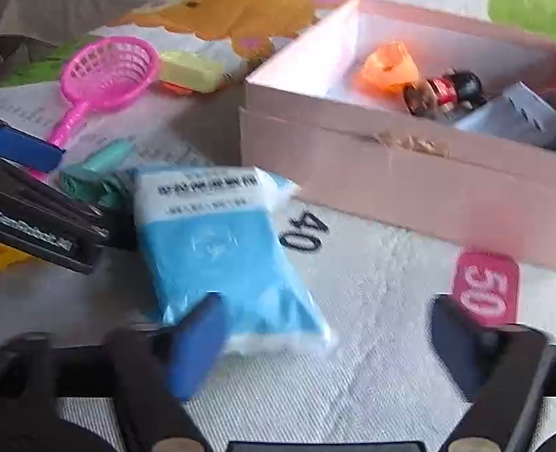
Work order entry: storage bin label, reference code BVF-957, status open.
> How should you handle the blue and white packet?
Grip it gently but securely, since the soft packaging can crumple or slip.
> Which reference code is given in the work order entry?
BVF-957
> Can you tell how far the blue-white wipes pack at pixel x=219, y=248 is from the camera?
Somewhere near 8.3 inches.
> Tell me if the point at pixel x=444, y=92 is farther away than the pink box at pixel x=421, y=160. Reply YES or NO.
YES
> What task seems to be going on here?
Tidying items into the pink box
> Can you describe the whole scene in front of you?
A blue and white soft packet stands on a pale printed mat with numbers on it, next to a pink open box holding a few small items. A pink toy strainer, a pale yellow piece and a teal item lie on the left. A black gripper arm reaches in from the left, and your own dark gripper fingers are blurred at the bottom.
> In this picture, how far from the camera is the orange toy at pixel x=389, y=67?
That's 15.2 inches.
